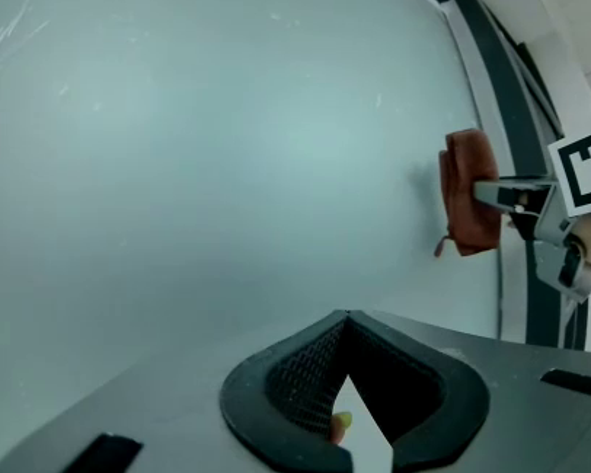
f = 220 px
Looking through the camera, the cloth @ (466, 194) is about 0.222 metres away.
The camera's distance to pixel (482, 48) comes out to 0.296 metres.
Judging by eye, pixel (243, 219) is 0.184 metres from the camera.
Weighing pixel (290, 223) against pixel (370, 189) for camera distance, the nearer is pixel (290, 223).
Measured from the camera, pixel (354, 252) is 0.216 metres away.
